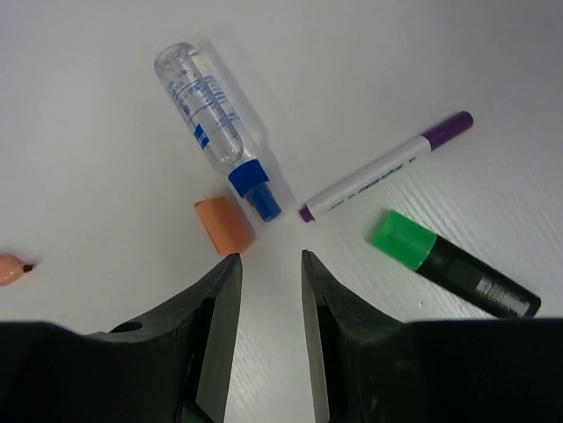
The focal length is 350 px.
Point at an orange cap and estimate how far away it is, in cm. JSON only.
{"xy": [230, 233], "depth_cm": 22.6}
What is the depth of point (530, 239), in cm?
21.1
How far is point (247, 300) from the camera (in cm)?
24.0
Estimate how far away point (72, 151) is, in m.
0.262
